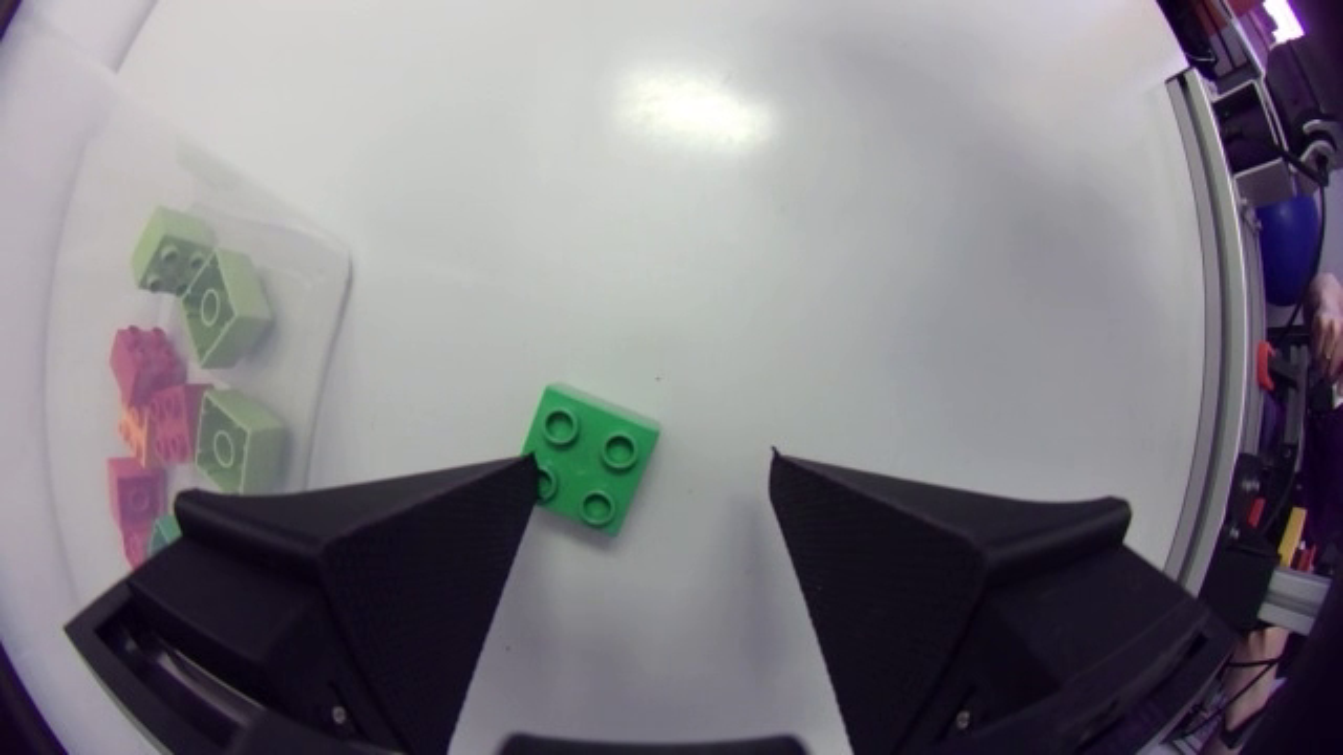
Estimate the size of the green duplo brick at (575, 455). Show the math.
True size: about 3.1 cm
Edges: (528, 436), (639, 481)
Apparent size = sqrt((639 - 528)^2 + (481 - 436)^2) = 120 px
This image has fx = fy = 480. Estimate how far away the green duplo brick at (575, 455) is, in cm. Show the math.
Distance = focal length * true size / apparent size = 480 * 3.1 / 120 = 12.4 cm
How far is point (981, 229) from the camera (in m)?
0.141
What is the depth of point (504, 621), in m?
0.135
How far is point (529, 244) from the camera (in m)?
0.140
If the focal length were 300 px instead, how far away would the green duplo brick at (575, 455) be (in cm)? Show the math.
Distance = focal length * true size / apparent size = 300 * 3.1 / 120 = 7.8 cm
